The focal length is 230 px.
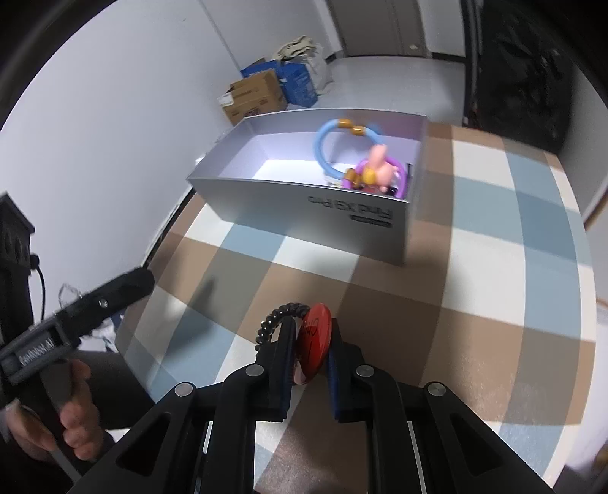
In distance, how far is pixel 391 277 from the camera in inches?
5.84

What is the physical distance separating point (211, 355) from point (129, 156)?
0.945 metres

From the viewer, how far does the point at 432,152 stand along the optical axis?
0.192 metres

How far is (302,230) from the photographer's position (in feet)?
0.557

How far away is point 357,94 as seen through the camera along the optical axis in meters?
1.120

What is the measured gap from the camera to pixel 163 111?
0.690 metres

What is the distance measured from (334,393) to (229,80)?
137.7cm

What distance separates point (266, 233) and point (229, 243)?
39mm

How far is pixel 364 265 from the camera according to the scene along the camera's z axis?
15.8 cm

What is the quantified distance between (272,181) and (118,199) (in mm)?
930

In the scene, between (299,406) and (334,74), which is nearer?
(299,406)

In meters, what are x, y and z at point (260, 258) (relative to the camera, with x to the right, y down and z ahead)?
(-0.041, -0.004, 0.188)

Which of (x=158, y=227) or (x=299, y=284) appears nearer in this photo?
(x=299, y=284)

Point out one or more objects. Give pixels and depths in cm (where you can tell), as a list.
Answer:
- blue ring [327, 148]
- checked tablecloth [475, 304]: 12.0 cm
- red round badge [315, 340]: 9.4 cm
- black coiled band [274, 317]
- open silver box [304, 205]: 13.9 cm

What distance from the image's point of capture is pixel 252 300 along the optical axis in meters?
0.171

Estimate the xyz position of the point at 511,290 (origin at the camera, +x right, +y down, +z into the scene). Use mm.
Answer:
(134, 17, 113)

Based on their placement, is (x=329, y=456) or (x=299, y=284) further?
(x=299, y=284)

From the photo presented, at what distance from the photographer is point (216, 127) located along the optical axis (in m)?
0.955
